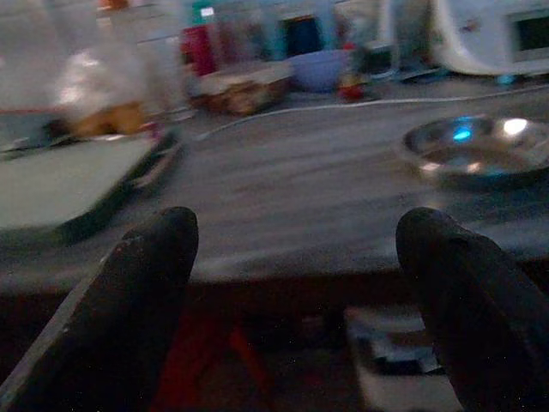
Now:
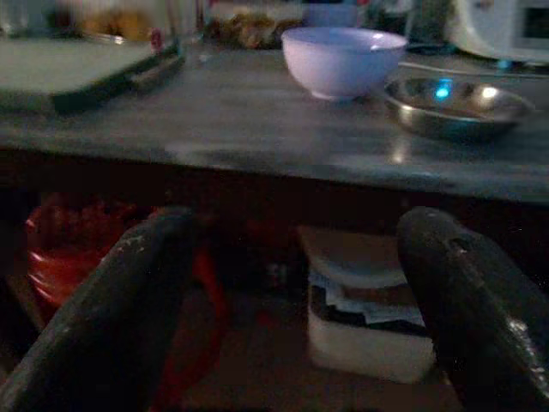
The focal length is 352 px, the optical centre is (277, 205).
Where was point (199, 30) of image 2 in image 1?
[191, 105]
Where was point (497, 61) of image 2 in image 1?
[497, 77]
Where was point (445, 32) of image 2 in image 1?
[434, 54]
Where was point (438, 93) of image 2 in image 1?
[457, 137]
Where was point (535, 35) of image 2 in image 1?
[532, 46]
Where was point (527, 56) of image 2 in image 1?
[528, 68]
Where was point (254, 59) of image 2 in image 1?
[252, 128]
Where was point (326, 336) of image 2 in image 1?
[382, 390]
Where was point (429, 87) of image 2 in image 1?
[445, 130]
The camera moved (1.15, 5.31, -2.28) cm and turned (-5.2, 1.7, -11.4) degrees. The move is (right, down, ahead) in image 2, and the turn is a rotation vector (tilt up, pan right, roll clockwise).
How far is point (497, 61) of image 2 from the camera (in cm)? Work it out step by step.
In image 1: (497, 77)
Lens distortion: small
Without the rotation = (497, 77) rotated by (5.2, -1.7, 11.4) degrees = (514, 89)
Disparity in y = 89 - 61 = 28 px
Pixels from centre = 89 - 205 = -116 px
Depth = (focal length * move down - pixels from centre * move ahead) / disparity = (352 * 5.31 - (-116) * (-2.28)) / 28 = (1869.12 - 264.48) / 28 = 1604.64 / 28 = 57.3 cm
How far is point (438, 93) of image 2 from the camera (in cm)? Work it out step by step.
In image 1: (457, 137)
Lens distortion: small
Without the rotation = (457, 137) rotated by (5.2, -1.7, 11.4) degrees = (460, 141)
Disparity in y = 141 - 93 = 48 px
Pixels from centre = 141 - 205 = -64 px
Depth = (focal length * move down - pixels from centre * move ahead) / disparity = (352 * 5.31 - (-64) * (-2.28)) / 48 = (1869.12 - 145.92) / 48 = 1723.2 / 48 = 35.9 cm
